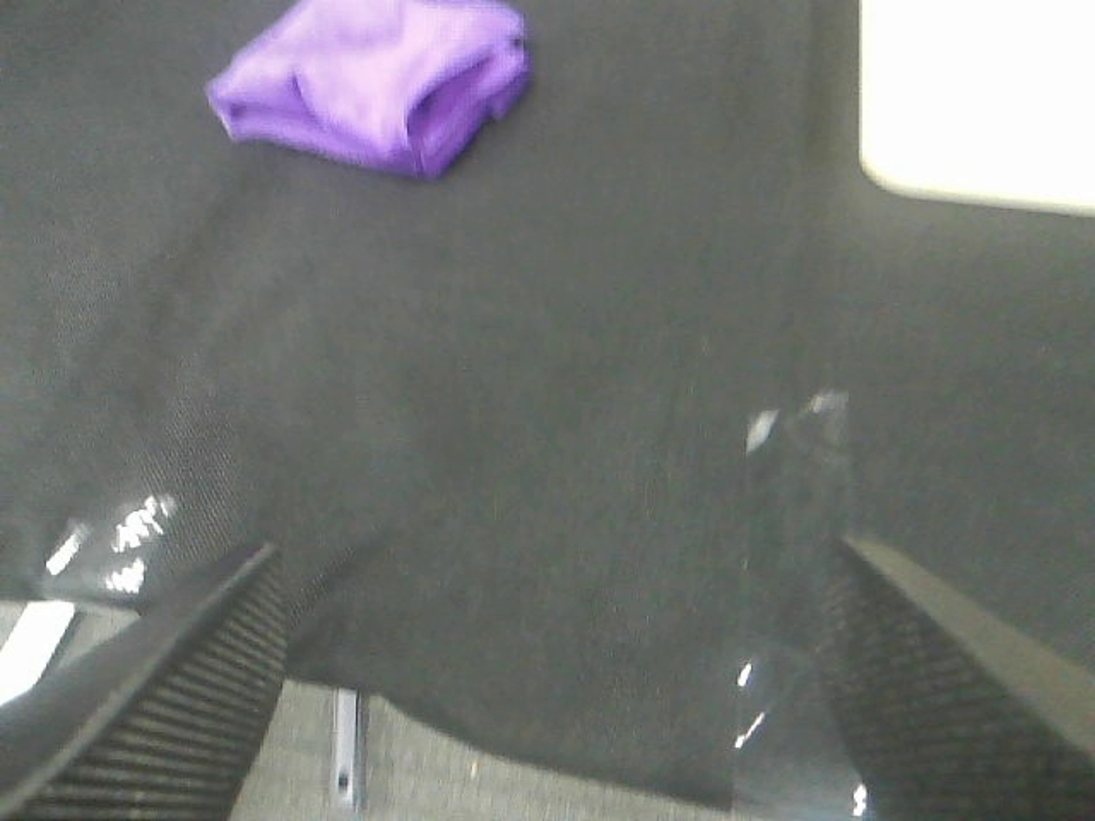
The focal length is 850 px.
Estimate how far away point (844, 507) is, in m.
0.376
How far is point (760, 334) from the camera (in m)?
0.435
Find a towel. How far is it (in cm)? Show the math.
Position in the image: (378, 77)
Edge pixels: (207, 89), (524, 89)
Apparent size = 524 - 207 = 317 px
True size ≈ 19.5 cm
Distance = focal length × true size / apparent size = 850 × 19.5 / 317 = 52.3 cm
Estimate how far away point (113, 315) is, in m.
0.460
